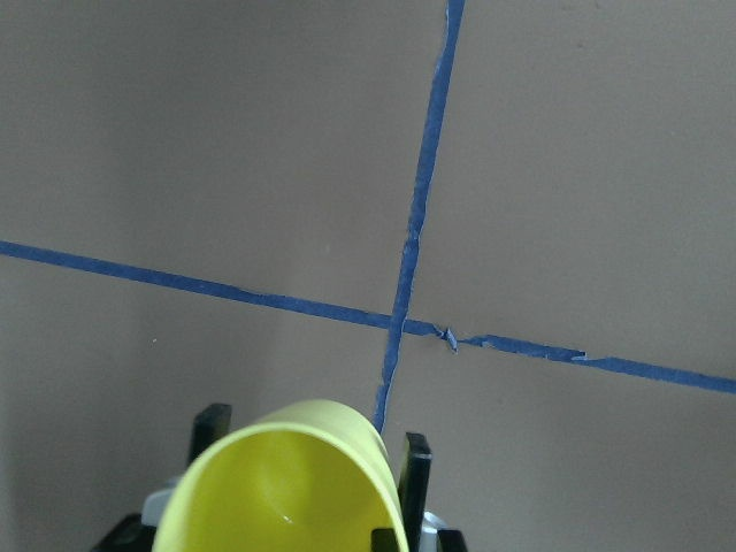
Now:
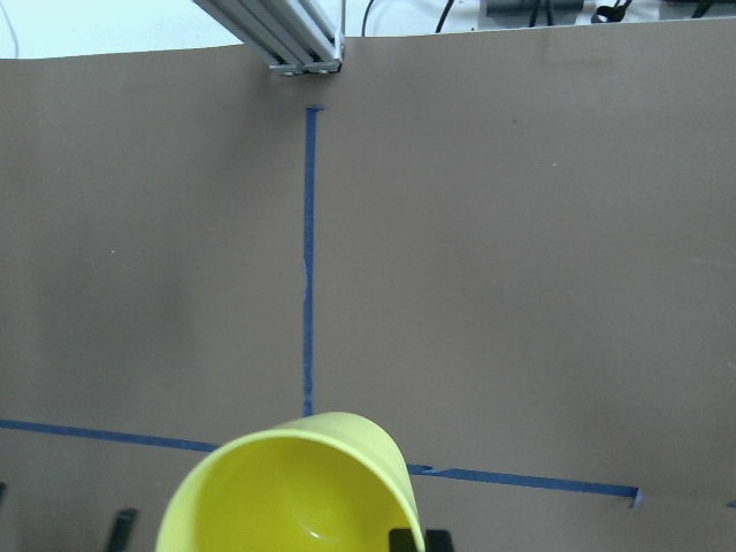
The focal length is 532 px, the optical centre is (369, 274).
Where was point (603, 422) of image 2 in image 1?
out of view
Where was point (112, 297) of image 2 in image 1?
[89, 28]
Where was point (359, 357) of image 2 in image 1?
[507, 181]
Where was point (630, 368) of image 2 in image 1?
out of view
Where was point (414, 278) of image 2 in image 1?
[628, 63]
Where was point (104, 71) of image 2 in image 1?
out of view
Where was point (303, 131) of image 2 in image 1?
out of view
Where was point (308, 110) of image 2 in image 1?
out of view
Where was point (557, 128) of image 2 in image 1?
out of view
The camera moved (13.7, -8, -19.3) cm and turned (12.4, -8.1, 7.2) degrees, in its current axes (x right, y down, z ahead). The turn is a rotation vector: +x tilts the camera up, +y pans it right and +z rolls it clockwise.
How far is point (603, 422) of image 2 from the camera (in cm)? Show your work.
Match in image 1: out of view, so can't triangulate
Estimated depth: about 46.8 cm
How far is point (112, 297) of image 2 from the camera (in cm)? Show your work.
Match in image 1: (89, 28)
Lens distortion: small
Without the rotation = (89, 28) rotated by (-12.4, 8.1, -7.2) degrees = (175, 194)
Parallax in y = 194 - 297 = -103 px
Pixels from centre = 194 - 274 = -80 px
Depth = (focal length * move down - pixels from centre * move ahead) / parallax = (532 * (-8) - (-80) * (-19.3)) / (-103) = (-4256 - 1544) / (-103) = -5800 / (-103) = 56.3 cm
